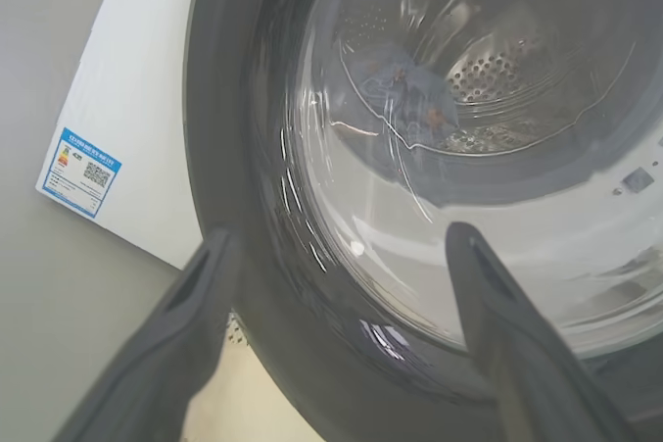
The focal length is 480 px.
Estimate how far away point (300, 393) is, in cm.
34.2
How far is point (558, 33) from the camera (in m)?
0.406
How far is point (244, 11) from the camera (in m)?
0.366
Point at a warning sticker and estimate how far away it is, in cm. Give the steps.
Pixel: (84, 170)
Opposite edges: (52, 157), (108, 189)
Apparent span = √((108 − 52)² + (189 − 157)²) = 64 px
Physical span ≈ 6.8 cm
Distance = focal length × physical span / apparent span = 480 × 6.8 / 64 = 51.0 cm
